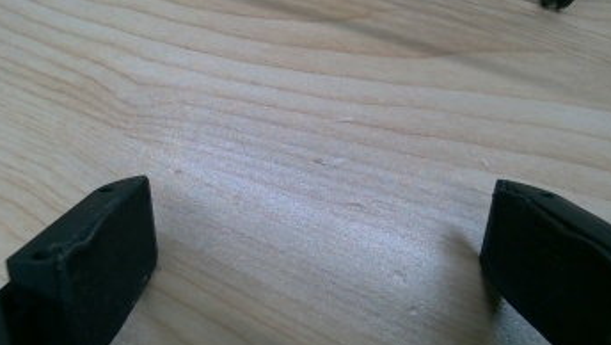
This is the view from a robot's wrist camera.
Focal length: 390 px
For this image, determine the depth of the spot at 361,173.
Close to 0.112 metres.

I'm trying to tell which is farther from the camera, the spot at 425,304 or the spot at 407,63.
The more distant is the spot at 407,63.

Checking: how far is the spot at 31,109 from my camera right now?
It's roughly 0.116 metres from the lens.

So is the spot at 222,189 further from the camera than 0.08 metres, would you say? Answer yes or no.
Yes.

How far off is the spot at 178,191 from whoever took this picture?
0.106 metres or so.

